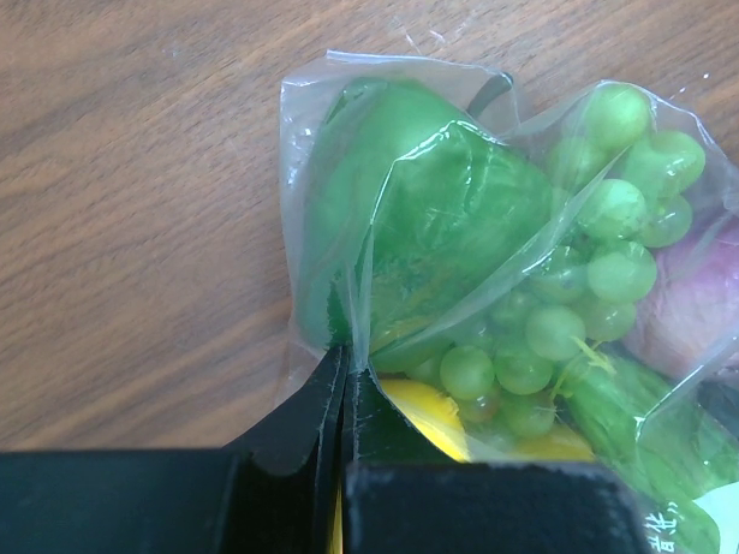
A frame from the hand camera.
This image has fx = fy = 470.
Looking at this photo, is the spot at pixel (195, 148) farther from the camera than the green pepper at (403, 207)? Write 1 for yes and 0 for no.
1
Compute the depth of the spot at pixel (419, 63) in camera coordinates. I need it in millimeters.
171 mm
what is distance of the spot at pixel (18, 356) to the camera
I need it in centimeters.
19.4 cm
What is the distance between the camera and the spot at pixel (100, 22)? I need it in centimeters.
16.4 cm
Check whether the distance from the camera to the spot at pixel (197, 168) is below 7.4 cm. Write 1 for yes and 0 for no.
0
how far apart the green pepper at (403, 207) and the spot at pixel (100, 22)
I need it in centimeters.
13.0 cm
